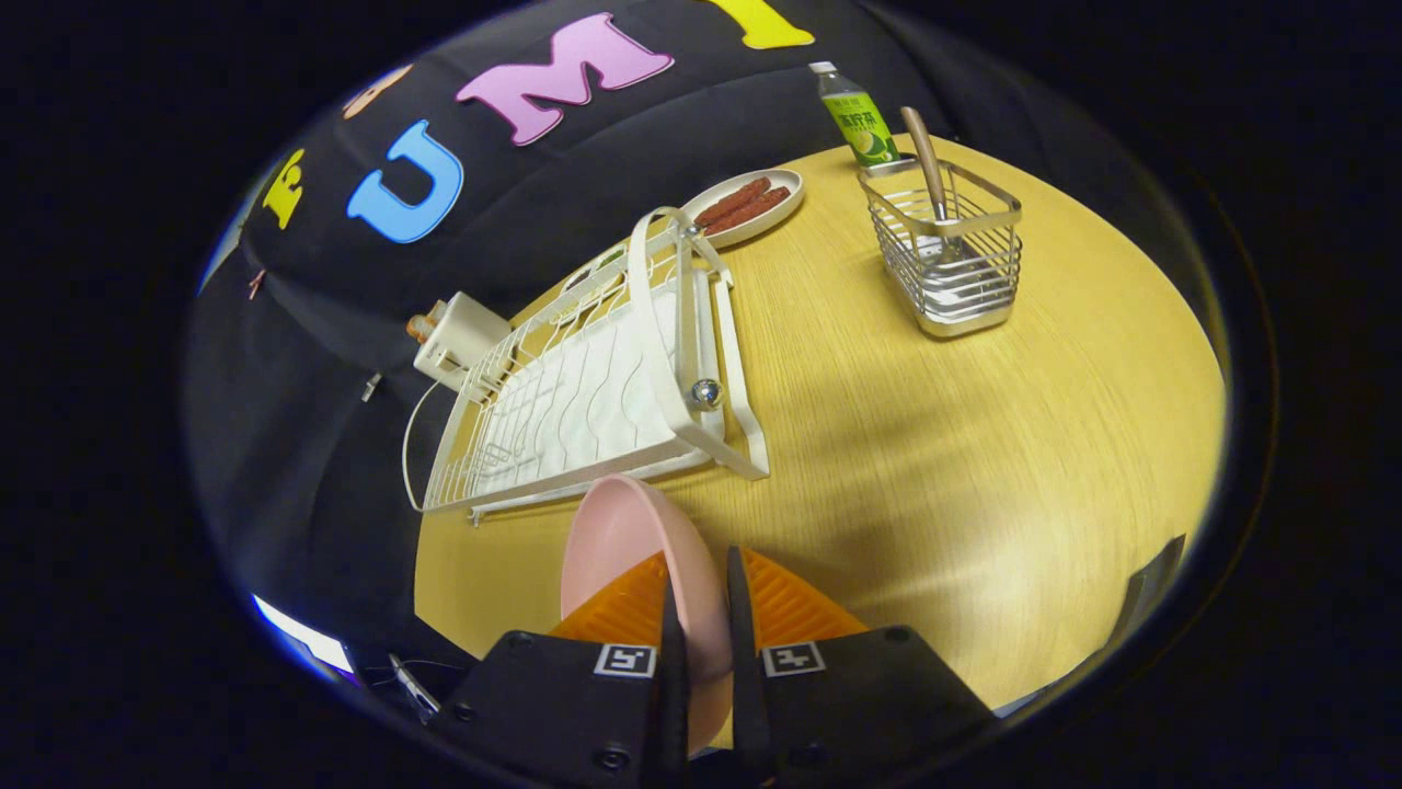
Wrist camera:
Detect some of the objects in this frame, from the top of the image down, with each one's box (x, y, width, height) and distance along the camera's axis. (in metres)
- white plate: [681, 169, 123, 80], 0.391 m
- white dish rack: [403, 207, 366, 315], 0.350 m

